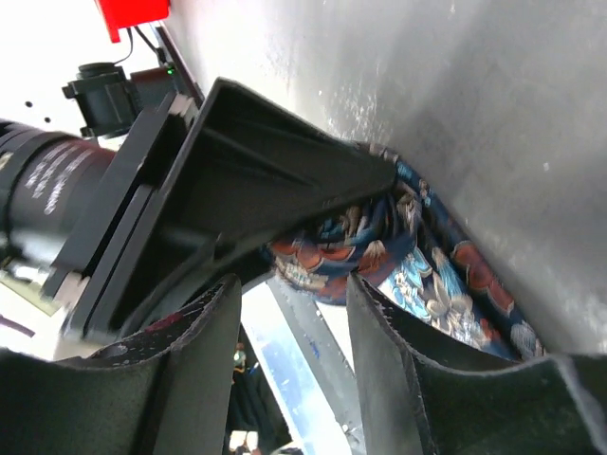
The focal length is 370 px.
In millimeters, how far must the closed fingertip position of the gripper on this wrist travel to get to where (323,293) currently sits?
18

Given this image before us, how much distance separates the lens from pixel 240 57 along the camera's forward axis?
28.9cm

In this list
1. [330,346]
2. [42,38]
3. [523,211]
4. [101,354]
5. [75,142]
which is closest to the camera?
[101,354]

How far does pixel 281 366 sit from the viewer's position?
23.19 inches

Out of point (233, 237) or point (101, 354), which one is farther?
point (233, 237)

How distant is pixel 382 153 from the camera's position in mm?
158

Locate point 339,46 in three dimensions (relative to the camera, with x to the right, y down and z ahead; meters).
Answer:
(0.016, -0.084, 0.170)

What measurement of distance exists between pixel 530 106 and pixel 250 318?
63.7cm

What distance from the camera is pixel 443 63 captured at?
0.399 ft

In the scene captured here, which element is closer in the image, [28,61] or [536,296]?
[536,296]

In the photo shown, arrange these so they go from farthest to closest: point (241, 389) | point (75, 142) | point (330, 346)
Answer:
point (241, 389) > point (330, 346) > point (75, 142)

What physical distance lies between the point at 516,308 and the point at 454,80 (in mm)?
80

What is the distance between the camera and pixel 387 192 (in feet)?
0.50

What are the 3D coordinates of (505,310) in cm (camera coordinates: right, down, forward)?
(7.0, 2.8, 12.7)

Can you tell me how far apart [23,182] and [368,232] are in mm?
128

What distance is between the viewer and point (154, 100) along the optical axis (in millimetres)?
484

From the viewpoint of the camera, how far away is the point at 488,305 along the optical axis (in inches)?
5.20

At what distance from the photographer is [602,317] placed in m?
0.10

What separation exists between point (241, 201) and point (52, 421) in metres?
0.10

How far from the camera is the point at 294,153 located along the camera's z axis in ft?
0.48

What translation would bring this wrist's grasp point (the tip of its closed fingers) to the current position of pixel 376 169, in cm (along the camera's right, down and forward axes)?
(3.3, -4.5, 0.2)

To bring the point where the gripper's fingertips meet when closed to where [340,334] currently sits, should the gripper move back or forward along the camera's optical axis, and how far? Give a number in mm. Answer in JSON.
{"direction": "forward", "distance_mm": 156}

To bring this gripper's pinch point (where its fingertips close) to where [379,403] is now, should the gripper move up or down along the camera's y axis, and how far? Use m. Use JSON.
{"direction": "down", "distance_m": 0.022}

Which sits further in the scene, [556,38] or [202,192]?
[202,192]

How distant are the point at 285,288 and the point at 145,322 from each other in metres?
0.29

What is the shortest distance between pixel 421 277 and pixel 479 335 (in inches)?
1.25

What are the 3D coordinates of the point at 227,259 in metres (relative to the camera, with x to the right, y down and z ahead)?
(-0.027, 0.010, 0.132)
